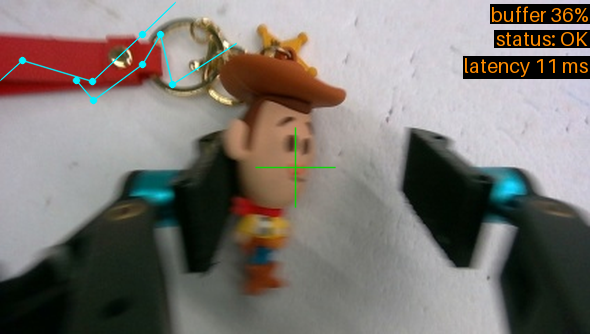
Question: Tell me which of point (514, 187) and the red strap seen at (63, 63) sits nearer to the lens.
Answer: point (514, 187)

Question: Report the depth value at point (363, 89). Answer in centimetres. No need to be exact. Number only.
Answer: 12

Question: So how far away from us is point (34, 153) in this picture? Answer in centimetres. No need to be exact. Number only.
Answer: 10

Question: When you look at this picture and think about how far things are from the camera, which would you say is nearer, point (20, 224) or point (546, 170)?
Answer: point (20, 224)

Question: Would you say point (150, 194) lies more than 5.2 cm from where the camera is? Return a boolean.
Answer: true

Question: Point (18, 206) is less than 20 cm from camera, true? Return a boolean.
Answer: true

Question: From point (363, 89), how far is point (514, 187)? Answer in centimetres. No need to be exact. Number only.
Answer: 6

